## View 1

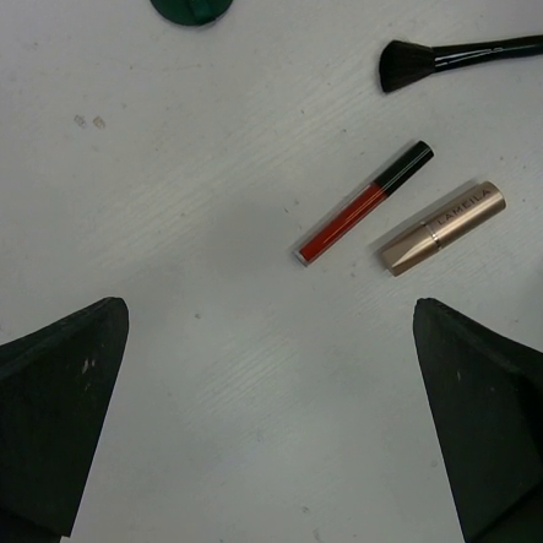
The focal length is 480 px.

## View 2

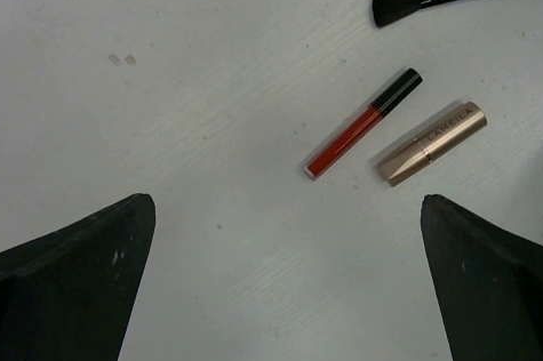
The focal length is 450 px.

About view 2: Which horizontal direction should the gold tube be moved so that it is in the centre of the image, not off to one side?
left
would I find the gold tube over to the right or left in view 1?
right
